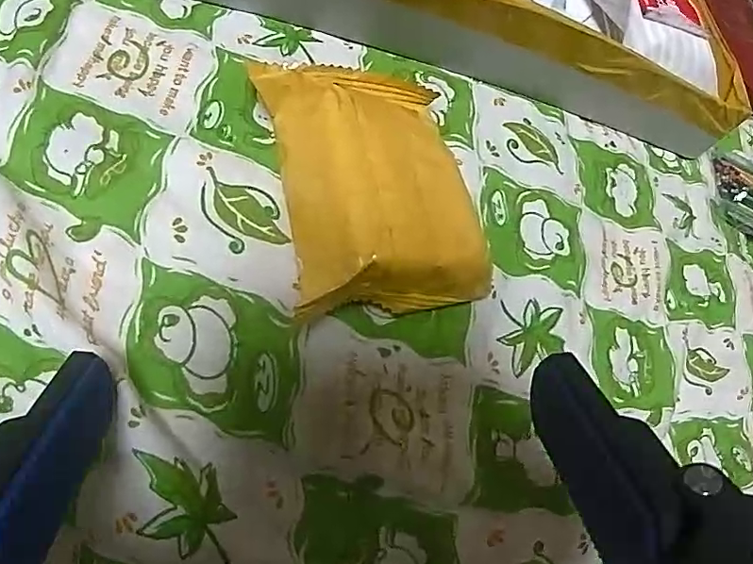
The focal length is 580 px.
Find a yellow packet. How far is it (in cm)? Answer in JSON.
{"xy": [385, 228], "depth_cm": 14.0}
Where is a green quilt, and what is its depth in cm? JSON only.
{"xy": [323, 560], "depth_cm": 11.6}
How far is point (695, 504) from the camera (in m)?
0.062
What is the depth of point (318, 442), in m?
0.132
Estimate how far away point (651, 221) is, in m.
0.218
